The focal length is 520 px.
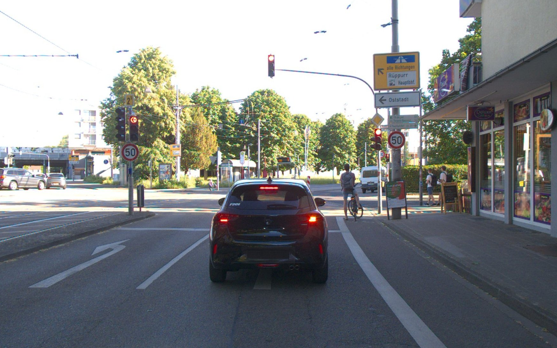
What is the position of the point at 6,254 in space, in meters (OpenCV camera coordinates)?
(-4.72, 1.34, 9.07)

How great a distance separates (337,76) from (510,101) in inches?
325

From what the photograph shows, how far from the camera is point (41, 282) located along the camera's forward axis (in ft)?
23.7

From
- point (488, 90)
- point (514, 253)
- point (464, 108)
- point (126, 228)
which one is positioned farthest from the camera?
point (464, 108)

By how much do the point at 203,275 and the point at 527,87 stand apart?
337 inches

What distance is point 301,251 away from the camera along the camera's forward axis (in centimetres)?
687

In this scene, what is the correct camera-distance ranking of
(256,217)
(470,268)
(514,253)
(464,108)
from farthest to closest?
(464,108) → (514,253) → (470,268) → (256,217)

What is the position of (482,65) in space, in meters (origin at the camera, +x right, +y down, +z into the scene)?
(6.26, -3.18, 15.75)

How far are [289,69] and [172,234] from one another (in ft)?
33.0

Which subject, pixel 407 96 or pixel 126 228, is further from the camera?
pixel 407 96

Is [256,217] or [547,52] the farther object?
[547,52]

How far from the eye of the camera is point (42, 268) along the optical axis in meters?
8.43

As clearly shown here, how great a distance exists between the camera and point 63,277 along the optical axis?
758 centimetres

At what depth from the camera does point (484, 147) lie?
16.6 meters

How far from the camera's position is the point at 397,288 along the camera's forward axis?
23.0ft

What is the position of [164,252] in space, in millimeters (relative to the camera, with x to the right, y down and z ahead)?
(-2238, 1468, 10173)

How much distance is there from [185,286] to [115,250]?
376cm

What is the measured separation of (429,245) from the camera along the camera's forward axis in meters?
10.4

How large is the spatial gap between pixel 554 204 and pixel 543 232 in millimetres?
912

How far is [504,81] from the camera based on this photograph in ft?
35.7

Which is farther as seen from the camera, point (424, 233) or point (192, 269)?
point (424, 233)

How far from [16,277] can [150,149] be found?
5367cm

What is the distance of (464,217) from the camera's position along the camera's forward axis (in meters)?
15.6
